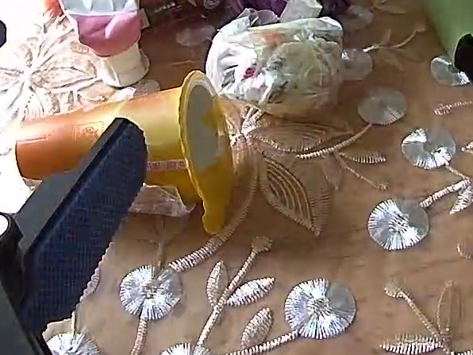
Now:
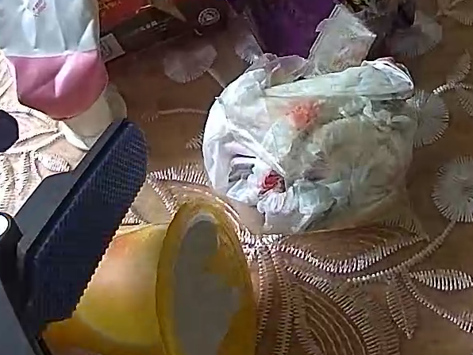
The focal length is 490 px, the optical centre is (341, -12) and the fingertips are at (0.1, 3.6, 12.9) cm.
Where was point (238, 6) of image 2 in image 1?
out of view
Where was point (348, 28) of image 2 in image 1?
[304, 1]
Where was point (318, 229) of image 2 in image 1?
[277, 103]
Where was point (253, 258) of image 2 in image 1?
[234, 142]
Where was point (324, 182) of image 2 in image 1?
[281, 71]
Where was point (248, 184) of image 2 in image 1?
[234, 82]
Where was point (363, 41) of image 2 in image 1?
[314, 10]
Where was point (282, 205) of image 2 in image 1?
[254, 84]
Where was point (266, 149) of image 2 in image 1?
[246, 56]
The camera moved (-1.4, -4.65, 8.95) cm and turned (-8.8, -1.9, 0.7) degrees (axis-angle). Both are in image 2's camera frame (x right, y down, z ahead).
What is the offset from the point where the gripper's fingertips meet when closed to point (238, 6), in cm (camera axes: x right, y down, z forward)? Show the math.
Match in image 1: out of view, so can't triangulate
Depth ≈ 17.5 cm
Right of the camera = (x − centre x) × depth ÷ focal length = (238 − 341) × 17.5 ÷ 490 = -3.7 cm
Down from the camera = (y − centre y) × depth ÷ focal length = (6 − (-12)) × 17.5 ÷ 490 = 0.6 cm
Offset = (right, down, depth) − fingertips = (-3.7, 0.6, 17.5) − (0.1, 3.6, 12.9) = (-3.8, -3.0, 4.6) cm
Between the fingers? no
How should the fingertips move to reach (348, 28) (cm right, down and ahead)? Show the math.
Match in image 1: (304, 1)
Lens distortion: small
With the camera's turn undone = (304, 1) rotated by (8.8, 1.9, -0.7) degrees = (320, -74)
Shift in y = -74 − 28 = -102 px
Pixels from centre = -74 − (-12) = -62 px
Depth = (focal length × move down − pixels from centre × move ahead) ÷ shift = (490 × (-4.65) − (-62) × 8.95) ÷ (-102) = (-2278.5 − (-554.9)) ÷ (-102) = -1723.6 ÷ (-102) = 16.9 cm
Right of the camera = (x − centre x) × depth ÷ focal length = (348 − 341) × 16.9 ÷ 490 = 0.2 cm
Down from the camera = (y − centre y) × depth ÷ focal length = (28 − (-12)) × 16.9 ÷ 490 = 1.4 cm
Offset = (right, down, depth) − fingertips = (0.2, 1.4, 16.9) − (0.1, 3.6, 12.9) = (0.1, -2.2, 4.0) cm
Between the fingers? no
